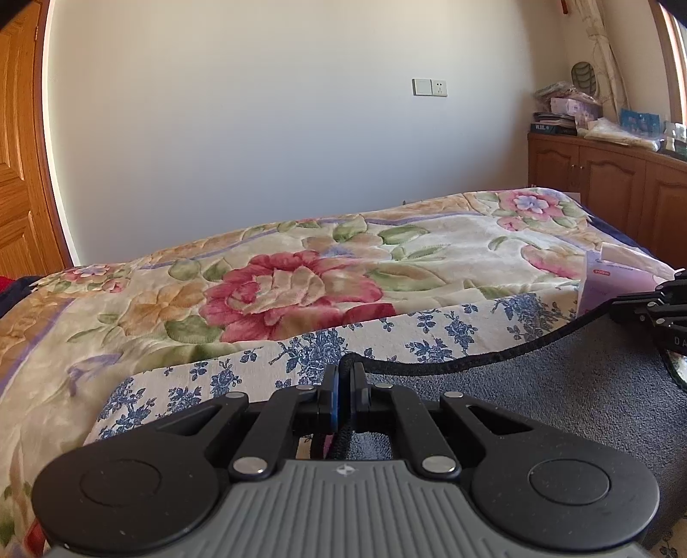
blue-flowered sheet visible?
Yes.
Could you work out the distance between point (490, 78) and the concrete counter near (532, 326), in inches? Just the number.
Not in this picture.
At which pixel can you see the grey towel, and how far away, in inches?
(558, 399), 6.7 inches
Which one's further back, point (145, 504) or point (446, 276)?
point (446, 276)
